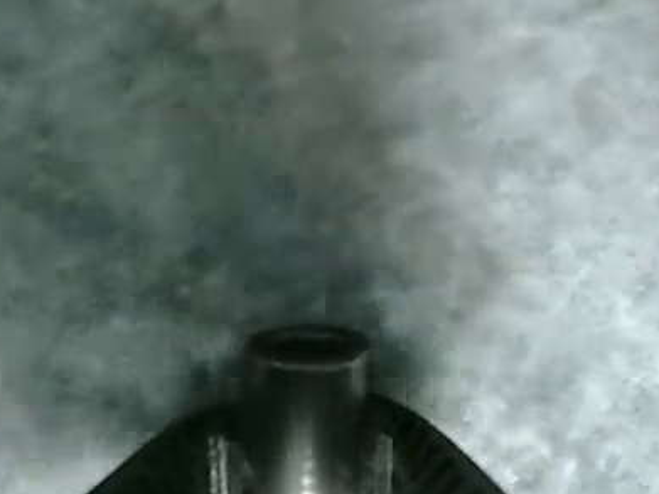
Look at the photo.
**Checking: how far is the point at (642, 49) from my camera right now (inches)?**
The depth is 5.0 in.

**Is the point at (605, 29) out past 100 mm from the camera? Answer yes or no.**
Yes.

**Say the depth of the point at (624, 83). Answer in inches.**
5.0 in or so.

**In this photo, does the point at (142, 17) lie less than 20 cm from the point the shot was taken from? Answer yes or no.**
Yes.

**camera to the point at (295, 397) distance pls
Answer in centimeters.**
Estimated at 10.0 cm.

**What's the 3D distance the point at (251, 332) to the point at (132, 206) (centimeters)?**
About 2.6 cm.

